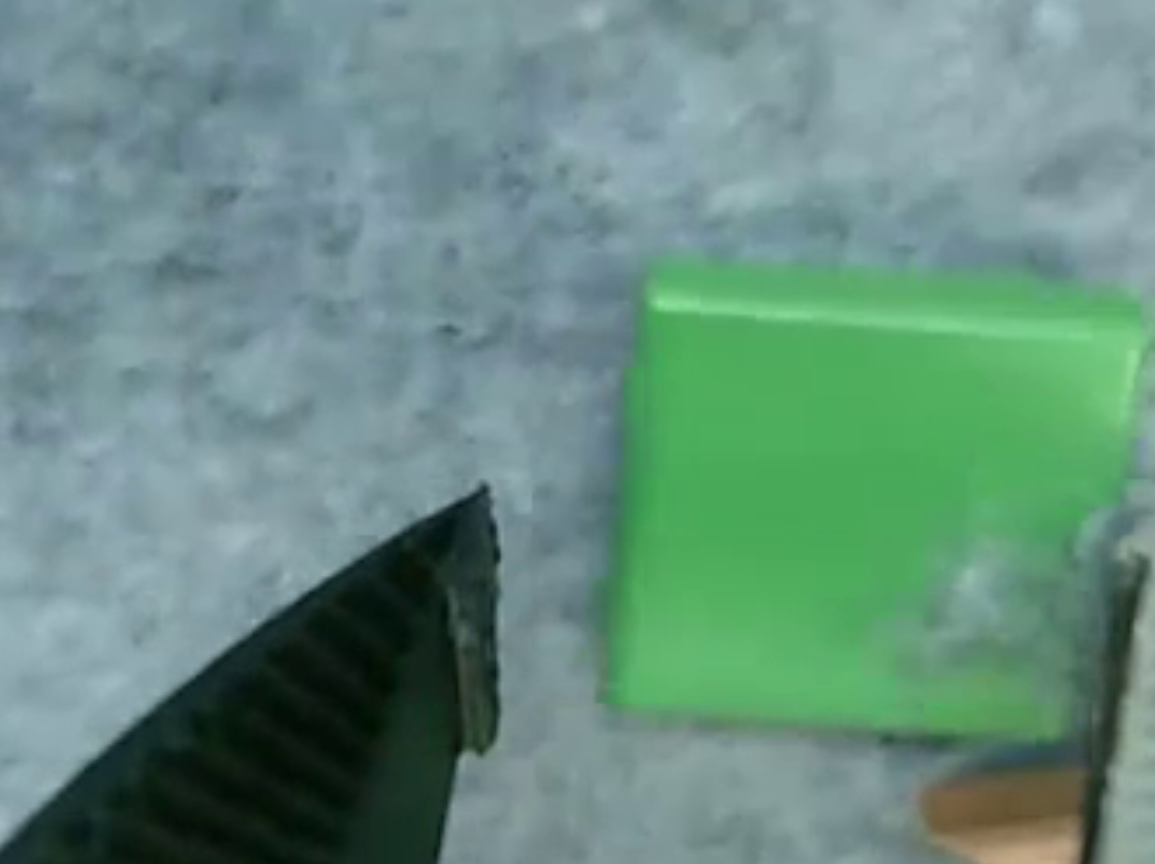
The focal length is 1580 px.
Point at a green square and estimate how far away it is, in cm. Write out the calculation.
Position in the image: (848, 435)
Edges: (624, 480), (1102, 513)
Span in pixels = √((1102 − 624)² + (513 − 480)²) = 479 px
Physical span ≈ 3.4 cm
Depth = focal length × physical span / span in pixels = 1580 × 3.4 / 479 = 11.2 cm
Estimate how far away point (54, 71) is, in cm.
11.2
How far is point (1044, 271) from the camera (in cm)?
11.6
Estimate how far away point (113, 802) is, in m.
0.094
